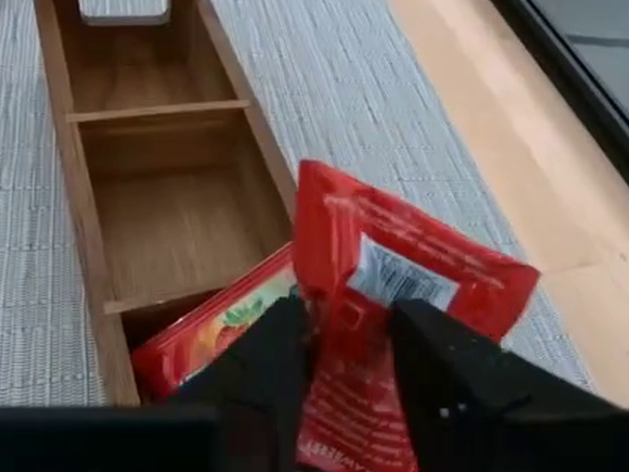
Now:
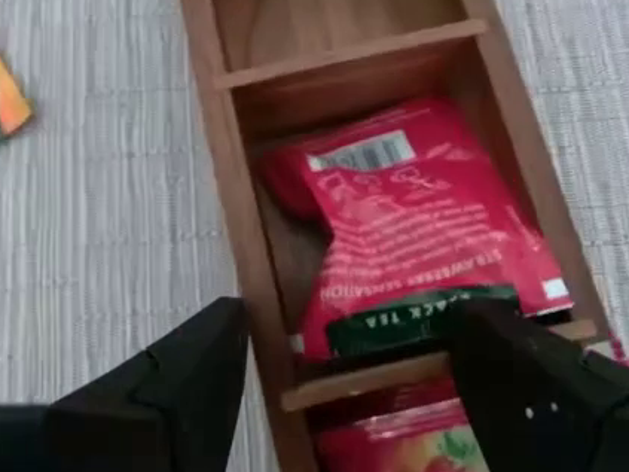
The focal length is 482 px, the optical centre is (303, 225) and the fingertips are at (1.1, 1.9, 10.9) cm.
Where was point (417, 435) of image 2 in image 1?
[208, 320]
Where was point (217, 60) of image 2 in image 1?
[69, 104]
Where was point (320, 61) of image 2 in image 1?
[144, 112]
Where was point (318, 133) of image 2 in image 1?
[147, 179]
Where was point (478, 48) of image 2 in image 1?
[245, 116]
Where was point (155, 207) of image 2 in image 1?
[16, 225]
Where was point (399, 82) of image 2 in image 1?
[200, 142]
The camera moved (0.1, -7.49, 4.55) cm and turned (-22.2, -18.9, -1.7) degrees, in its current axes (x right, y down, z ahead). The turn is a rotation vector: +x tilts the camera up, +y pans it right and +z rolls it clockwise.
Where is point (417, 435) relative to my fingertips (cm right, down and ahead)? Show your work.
In image 1: (208, 320)
Lens distortion: small
Corrected for the turn = (208, 320) rotated by (22.2, 18.9, 1.7) degrees = (371, 129)
Disparity in y = 129 − 435 = -306 px
Pixels from centre = 129 − 225 = -96 px
Depth = (focal length × move down − pixels from centre × move ahead) ÷ disparity = (482 × (-7.49) − (-96) × 4.55) ÷ (-306) = (-3610.18 − (-436.8)) ÷ (-306) = -3173.38 ÷ (-306) = 10.4 cm
Right of the camera = (x − centre x) × depth ÷ focal length = (417 − 303) × 10.4 ÷ 482 = 2.5 cm
Down from the camera = (y − centre y) × depth ÷ focal length = (435 − 225) × 10.4 ÷ 482 = 4.5 cm
From the fingertips = (right, down, depth) − fingertips = (2.5, 4.5, 10.4) − (1.1, 1.9, 10.9) = (1.4, 2.6, -0.5) cm
Would the fingertips close on that exact spot? no
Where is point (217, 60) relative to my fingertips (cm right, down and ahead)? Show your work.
In image 1: (69, 104)
Lens distortion: small
Corrected for the turn = (69, 104) rotated by (22.2, 18.9, 1.7) degrees = (227, -108)
Disparity in y = -108 − 60 = -168 px
Pixels from centre = -108 − 225 = -333 px
Depth = (focal length × move down − pixels from centre × move ahead) ÷ disparity = (482 × (-7.49) − (-333) × 4.55) ÷ (-168) = (-3610.18 − (-1515.15)) ÷ (-168) = -2095.03 ÷ (-168) = 12.5 cm
Right of the camera = (x − centre x) × depth ÷ focal length = (217 − 303) × 12.5 ÷ 482 = -2.2 cm
Down from the camera = (y − centre y) × depth ÷ focal length = (60 − 225) × 12.5 ÷ 482 = -4.3 cm
From the fingertips = (right, down, depth) − fingertips = (-2.2, -4.3, 12.5) − (1.1, 1.9, 10.9) = (-3.3, -6.2, 1.6) cm
Would the fingertips close on that exact spot? no
